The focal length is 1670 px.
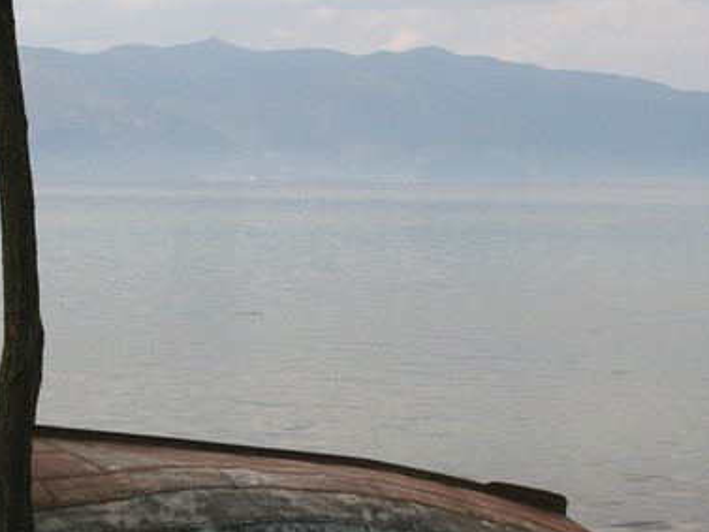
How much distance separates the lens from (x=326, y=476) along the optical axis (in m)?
8.11

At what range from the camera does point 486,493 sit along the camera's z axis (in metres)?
9.25

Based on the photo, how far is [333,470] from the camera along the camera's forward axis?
8391mm

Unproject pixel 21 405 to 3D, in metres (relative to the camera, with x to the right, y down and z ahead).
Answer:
(-1.24, 0.52, 6.19)

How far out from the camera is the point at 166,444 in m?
8.30

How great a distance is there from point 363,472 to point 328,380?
1984cm

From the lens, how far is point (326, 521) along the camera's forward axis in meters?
7.44

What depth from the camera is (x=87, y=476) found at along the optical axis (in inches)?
286

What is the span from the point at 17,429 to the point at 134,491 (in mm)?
1091

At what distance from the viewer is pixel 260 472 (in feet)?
25.9

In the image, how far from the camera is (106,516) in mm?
6937

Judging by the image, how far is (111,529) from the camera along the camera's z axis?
22.5ft

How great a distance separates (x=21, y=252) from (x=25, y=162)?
389 millimetres

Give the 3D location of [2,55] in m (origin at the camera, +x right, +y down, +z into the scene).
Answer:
(-1.32, -0.79, 6.24)

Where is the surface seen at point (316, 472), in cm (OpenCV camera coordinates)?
(-18, 102, 819)
